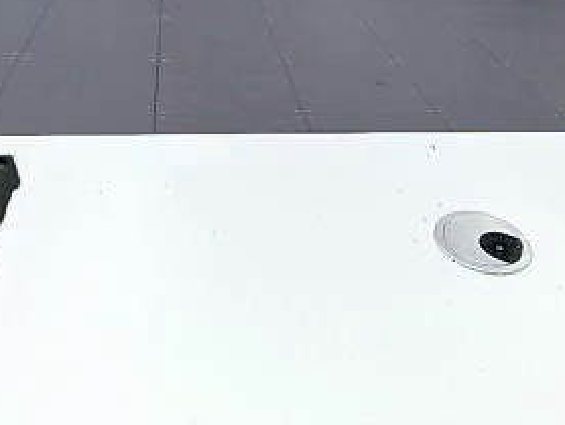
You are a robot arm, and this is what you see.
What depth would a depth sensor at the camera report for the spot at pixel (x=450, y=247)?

About 370 mm

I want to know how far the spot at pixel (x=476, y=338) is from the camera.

About 312 mm

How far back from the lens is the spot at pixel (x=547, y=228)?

About 393 mm

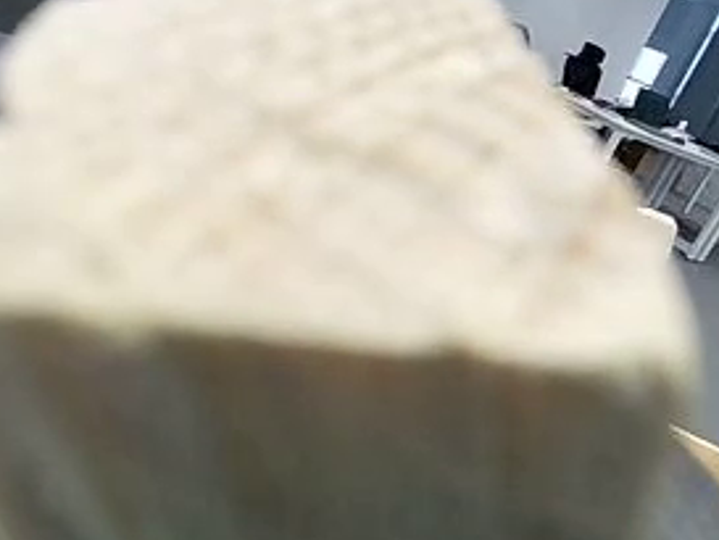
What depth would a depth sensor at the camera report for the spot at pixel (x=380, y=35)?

About 61 mm

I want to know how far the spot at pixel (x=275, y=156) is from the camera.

About 54 mm

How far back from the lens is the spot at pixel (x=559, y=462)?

About 50 mm

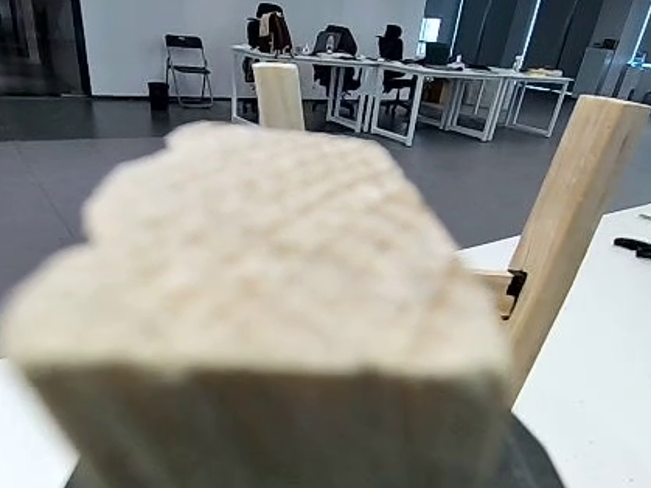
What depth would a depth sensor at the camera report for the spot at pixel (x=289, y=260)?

About 53 mm

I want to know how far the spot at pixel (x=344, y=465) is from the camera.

About 45 mm

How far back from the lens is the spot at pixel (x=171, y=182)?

About 62 mm

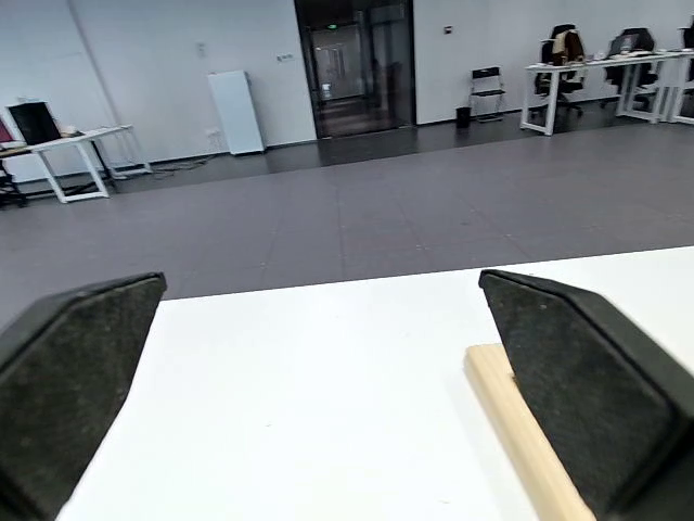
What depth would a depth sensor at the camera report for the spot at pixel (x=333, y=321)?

About 387 mm

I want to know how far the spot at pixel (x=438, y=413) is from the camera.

About 264 mm

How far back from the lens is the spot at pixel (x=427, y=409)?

About 268 mm

